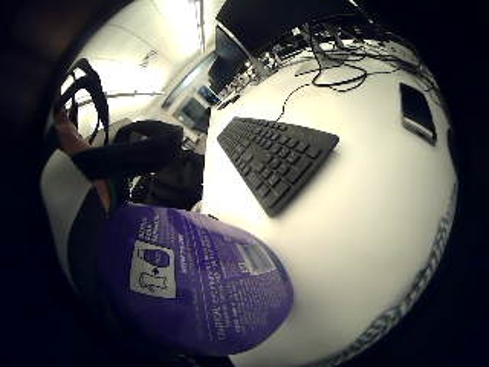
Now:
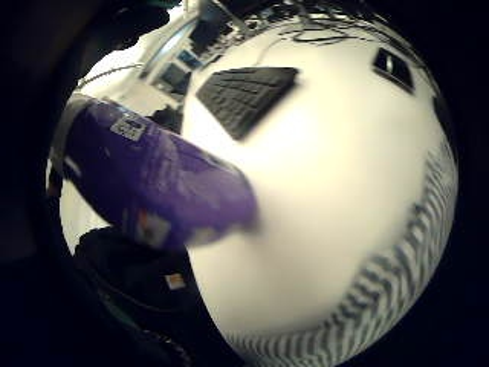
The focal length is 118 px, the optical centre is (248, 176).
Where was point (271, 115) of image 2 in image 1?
[308, 191]
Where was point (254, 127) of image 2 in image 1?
[291, 205]
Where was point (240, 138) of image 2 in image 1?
[276, 215]
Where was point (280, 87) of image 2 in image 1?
[317, 159]
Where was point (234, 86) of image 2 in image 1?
[262, 144]
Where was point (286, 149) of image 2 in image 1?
[327, 237]
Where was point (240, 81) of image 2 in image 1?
[269, 140]
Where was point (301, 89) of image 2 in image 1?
[338, 160]
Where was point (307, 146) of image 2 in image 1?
[348, 236]
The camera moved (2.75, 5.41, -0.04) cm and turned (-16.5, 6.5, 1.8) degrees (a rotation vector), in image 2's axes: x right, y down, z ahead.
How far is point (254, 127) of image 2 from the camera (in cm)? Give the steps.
Same point in image 1: (291, 205)
Lens distortion: small
Without the rotation = (291, 205) rotated by (16.5, -6.5, -1.8) degrees = (276, 169)
Disparity in y = 169 - 127 = 42 px
Pixels from centre = 169 - 176 = -7 px
Depth = (focal length * move down - pixels from centre * move ahead) / disparity = (118 * 5.41 - (-7) * (-0.04)) / 42 = (638.38 - 0.28) / 42 = 638.1 / 42 = 15.2 cm
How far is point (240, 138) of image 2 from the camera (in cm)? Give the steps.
Same point in image 1: (276, 215)
Lens distortion: small
Without the rotation = (276, 215) rotated by (16.5, -6.5, -1.8) degrees = (262, 179)
Disparity in y = 179 - 138 = 41 px
Pixels from centre = 179 - 176 = 3 px
Depth = (focal length * move down - pixels from centre * move ahead) / disparity = (118 * 5.41 - 3 * (-0.04)) / 41 = (638.38 - (-0.12)) / 41 = 638.5 / 41 = 15.6 cm
